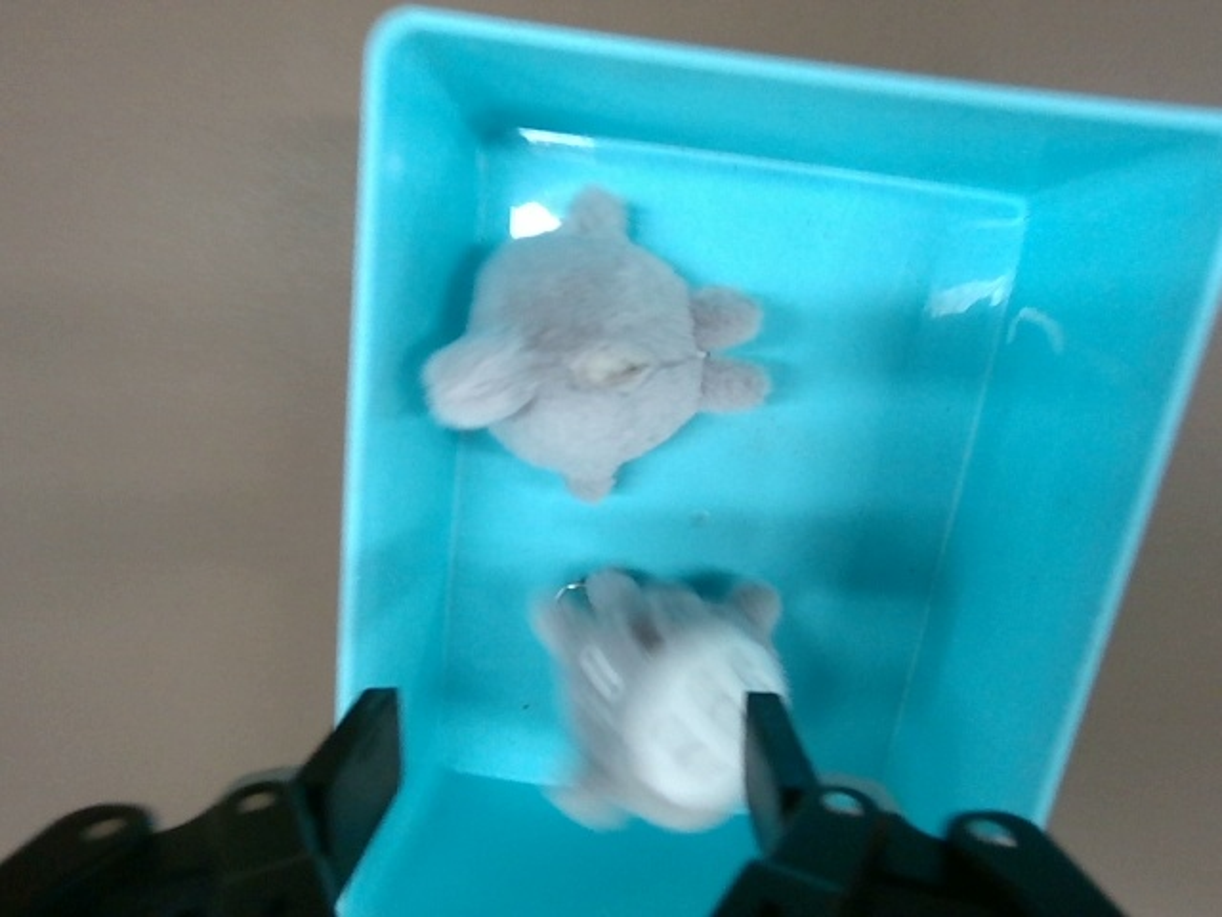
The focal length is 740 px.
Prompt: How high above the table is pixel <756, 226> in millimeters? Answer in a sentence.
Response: Its height is 0 millimeters.

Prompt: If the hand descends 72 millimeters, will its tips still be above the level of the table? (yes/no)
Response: yes

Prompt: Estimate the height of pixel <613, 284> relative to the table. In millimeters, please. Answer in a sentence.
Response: It's 38 millimeters up.

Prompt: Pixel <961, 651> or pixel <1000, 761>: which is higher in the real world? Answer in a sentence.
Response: It's pixel <1000, 761>.

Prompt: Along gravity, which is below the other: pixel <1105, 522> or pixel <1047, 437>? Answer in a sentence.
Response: Pixel <1047, 437> is lower.

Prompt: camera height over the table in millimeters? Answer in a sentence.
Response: It's 314 millimeters up.

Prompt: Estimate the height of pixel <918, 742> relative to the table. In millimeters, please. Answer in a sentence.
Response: It's 18 millimeters up.

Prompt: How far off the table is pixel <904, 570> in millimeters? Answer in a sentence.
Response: Its height is 0 millimeters.

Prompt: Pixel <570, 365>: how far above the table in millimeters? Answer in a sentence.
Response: Its height is 49 millimeters.

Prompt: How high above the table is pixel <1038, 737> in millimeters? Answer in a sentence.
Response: Its height is 86 millimeters.

